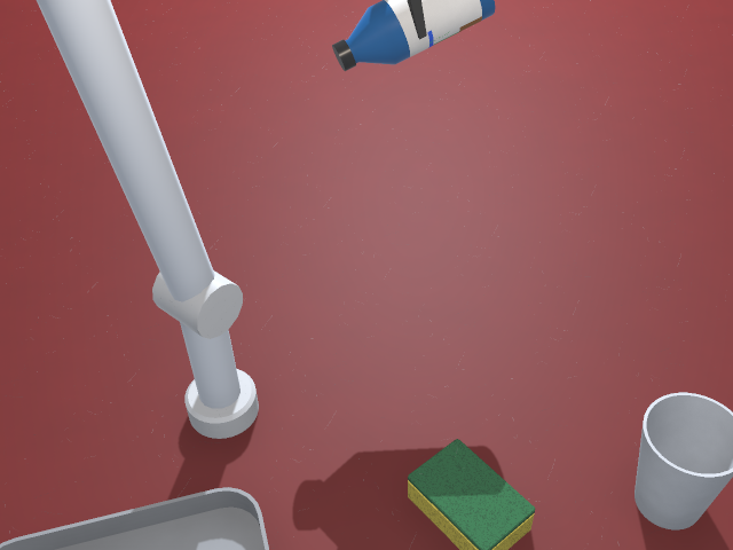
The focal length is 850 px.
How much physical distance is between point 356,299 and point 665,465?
43.5cm

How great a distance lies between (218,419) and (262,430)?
55 mm

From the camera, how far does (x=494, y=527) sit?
781 mm

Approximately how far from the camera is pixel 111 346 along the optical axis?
1004 mm

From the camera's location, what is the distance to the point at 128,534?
2.699 ft

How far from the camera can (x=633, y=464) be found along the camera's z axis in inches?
34.23

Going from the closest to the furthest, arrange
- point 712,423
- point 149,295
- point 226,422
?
point 712,423 → point 226,422 → point 149,295

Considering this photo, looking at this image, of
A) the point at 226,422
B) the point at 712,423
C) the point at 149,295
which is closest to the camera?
the point at 712,423

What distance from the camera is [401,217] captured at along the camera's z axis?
3.815 feet

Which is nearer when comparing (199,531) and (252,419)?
(199,531)

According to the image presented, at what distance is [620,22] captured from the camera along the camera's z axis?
1546 millimetres

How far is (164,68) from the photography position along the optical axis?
4.813 feet

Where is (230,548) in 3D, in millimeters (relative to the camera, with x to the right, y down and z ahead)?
(-130, 261, 810)

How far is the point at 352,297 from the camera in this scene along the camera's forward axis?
1053 millimetres

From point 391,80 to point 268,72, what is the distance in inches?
8.33

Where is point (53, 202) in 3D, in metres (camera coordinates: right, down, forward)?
(-0.446, -0.104, 1.205)

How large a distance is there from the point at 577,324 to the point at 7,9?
127.5 cm

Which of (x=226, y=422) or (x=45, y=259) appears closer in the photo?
(x=226, y=422)

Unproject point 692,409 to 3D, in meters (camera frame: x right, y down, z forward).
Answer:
(0.308, 0.127, 0.800)

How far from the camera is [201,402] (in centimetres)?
89.6

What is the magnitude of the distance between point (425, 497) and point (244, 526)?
17.9cm

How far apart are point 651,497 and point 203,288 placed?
0.461 meters

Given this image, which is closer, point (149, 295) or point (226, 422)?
point (226, 422)
